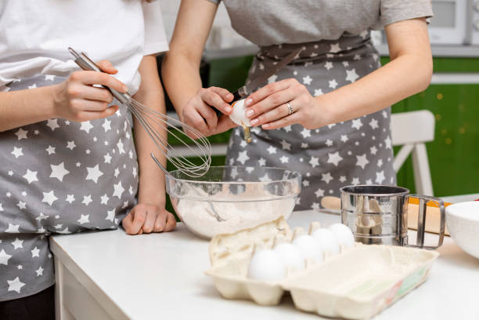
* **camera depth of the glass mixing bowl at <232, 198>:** 1.23 meters
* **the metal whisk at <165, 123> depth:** 1.53 meters
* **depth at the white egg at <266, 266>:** 0.97 meters
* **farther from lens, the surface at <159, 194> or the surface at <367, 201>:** the surface at <159, 194>
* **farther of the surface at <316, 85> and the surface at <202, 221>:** the surface at <316, 85>
